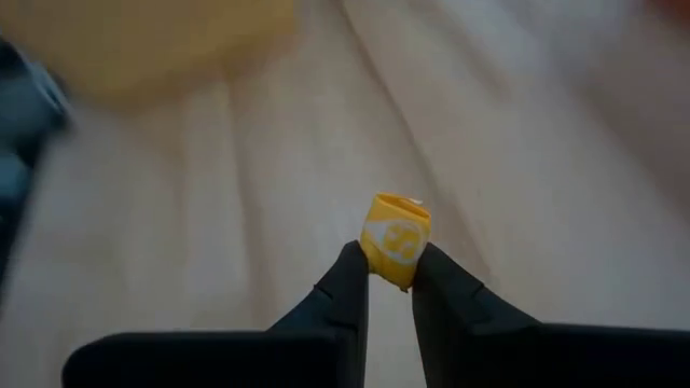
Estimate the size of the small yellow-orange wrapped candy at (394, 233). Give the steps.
Actual size ≈ 2.4 cm
Edges: (380, 274), (407, 198)
Apparent size = √((407 - 380)² + (274 - 198)²) = 81 px
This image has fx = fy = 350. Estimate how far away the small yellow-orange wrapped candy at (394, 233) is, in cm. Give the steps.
Depth = focal length · actual size / apparent size = 350 · 2.4 / 81 = 10.4 cm
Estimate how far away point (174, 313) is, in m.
0.223
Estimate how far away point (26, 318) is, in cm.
24.5
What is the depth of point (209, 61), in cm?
35.5
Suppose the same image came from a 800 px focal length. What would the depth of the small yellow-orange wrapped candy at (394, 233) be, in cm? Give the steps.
Depth = focal length · actual size / apparent size = 800 · 2.4 / 81 = 23.7 cm
